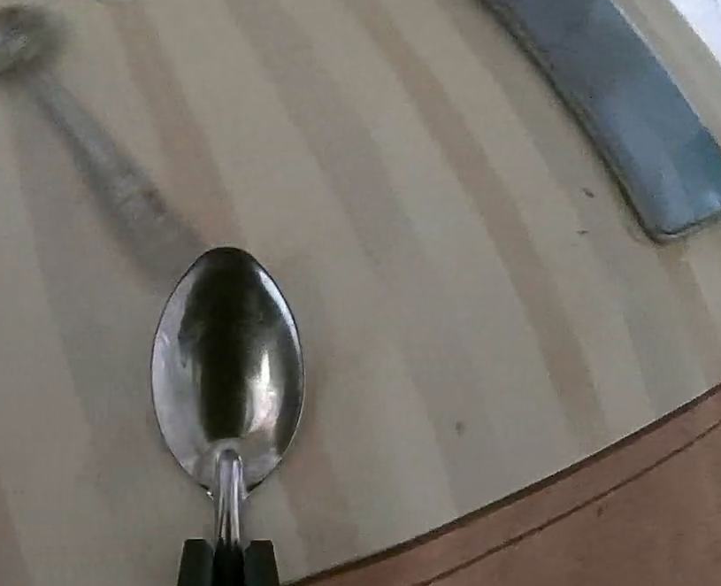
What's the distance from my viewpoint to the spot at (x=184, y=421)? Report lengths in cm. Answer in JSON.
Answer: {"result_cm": 11}
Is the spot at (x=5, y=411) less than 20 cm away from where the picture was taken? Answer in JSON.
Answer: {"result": true}
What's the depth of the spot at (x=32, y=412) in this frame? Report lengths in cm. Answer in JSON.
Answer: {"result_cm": 10}
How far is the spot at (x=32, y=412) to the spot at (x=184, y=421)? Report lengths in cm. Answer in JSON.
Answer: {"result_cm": 3}
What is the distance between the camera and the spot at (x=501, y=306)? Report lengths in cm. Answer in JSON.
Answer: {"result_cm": 13}
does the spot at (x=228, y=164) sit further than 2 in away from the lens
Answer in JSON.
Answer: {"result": true}
